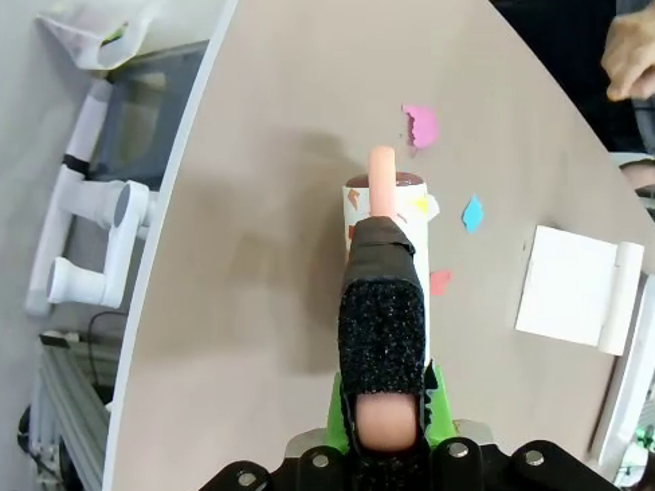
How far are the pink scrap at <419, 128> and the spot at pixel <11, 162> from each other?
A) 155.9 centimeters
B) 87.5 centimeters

B)

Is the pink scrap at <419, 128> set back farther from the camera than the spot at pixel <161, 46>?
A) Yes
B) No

B)

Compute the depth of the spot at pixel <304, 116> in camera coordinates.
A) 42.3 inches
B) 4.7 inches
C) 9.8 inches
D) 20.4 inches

C)

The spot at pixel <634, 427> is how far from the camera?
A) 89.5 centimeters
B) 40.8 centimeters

A)

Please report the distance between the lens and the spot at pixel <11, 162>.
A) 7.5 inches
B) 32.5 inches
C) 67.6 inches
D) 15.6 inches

B)

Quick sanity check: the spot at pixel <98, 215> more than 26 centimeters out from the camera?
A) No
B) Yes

B)

